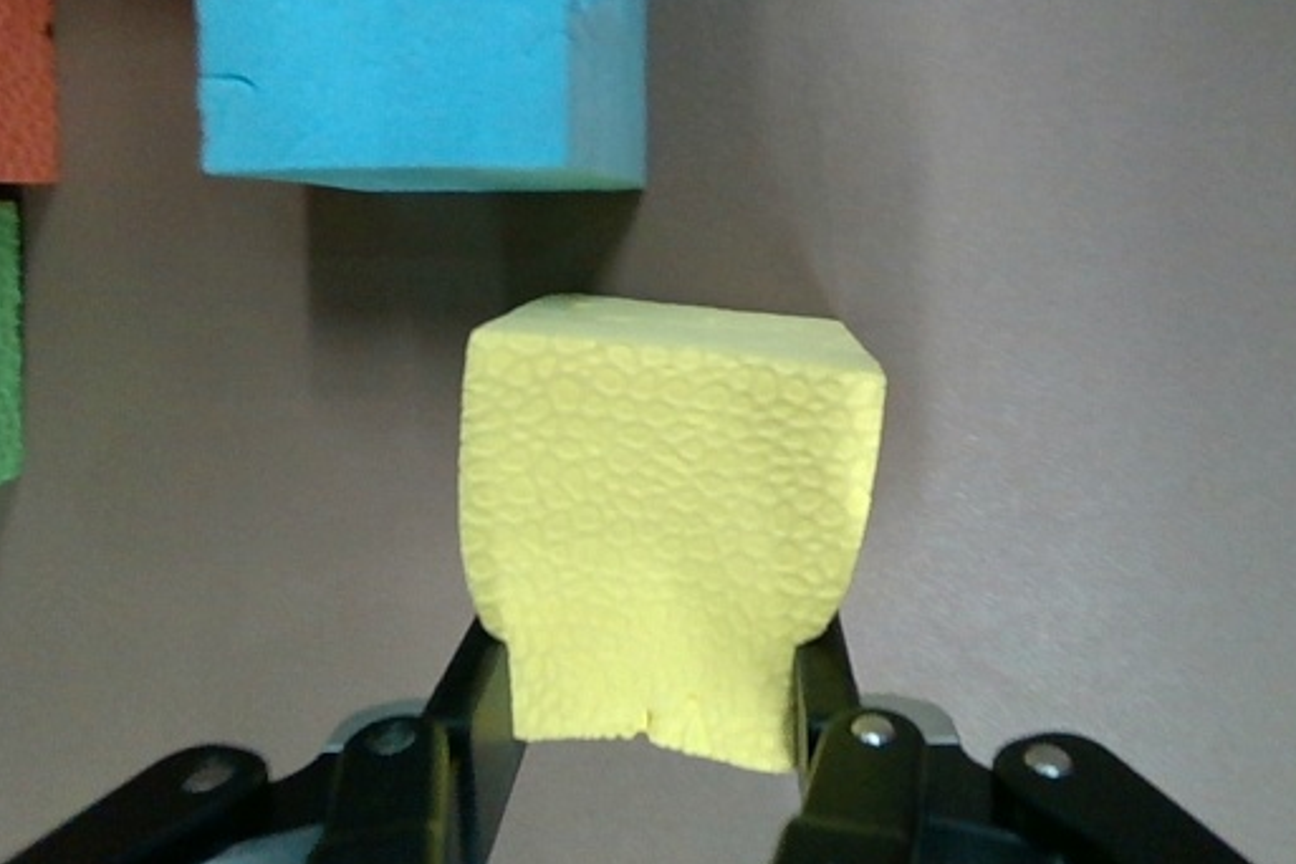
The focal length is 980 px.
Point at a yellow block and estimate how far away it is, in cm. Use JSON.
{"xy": [670, 458], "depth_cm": 13.3}
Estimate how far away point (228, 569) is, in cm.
20.9
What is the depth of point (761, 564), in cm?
13.4
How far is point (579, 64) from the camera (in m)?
0.147
